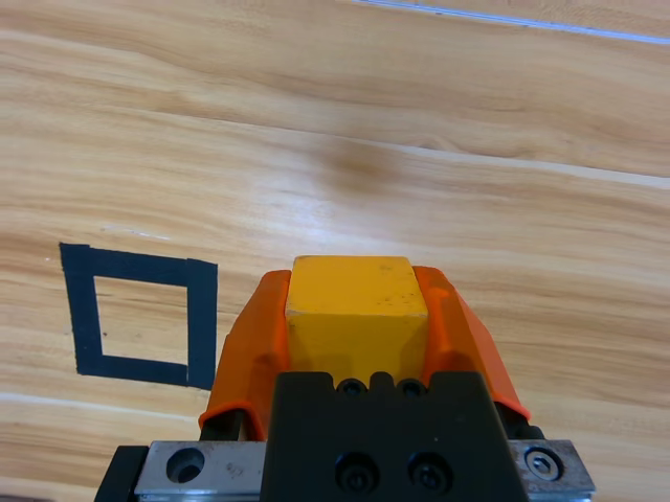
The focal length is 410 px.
If I'm looking through this camera, how far away is pixel (545,56)?
Options: 21 cm | 32 cm | 13 cm | 9 cm
=> 21 cm
What distance separates the tape rectangle at pixel (137,315) from the camera?
Options: 285 cm | 28 cm | 131 cm | 60 cm
=> 28 cm
For my depth test, please say which of pixel (26,412) and pixel (461,17) is the farther object.
Options: pixel (461,17) | pixel (26,412)
=> pixel (26,412)
What's the spatial distance between the tape rectangle at pixel (137,315) and pixel (642,97)?
Options: 33 cm | 15 cm
=> 33 cm
Need depth of pixel (620,172) from the camera.
Options: 32 cm | 45 cm | 23 cm | 16 cm
=> 23 cm
Please tell me the depth of pixel (642,97) as seen from the camera.
Options: 10 cm | 46 cm | 21 cm
=> 21 cm
depth of pixel (559,339)
Options: 13 cm | 27 cm | 19 cm | 38 cm
=> 27 cm
Depth reading at pixel (327,296)?
Options: 2 cm | 3 cm | 6 cm | 12 cm
=> 12 cm
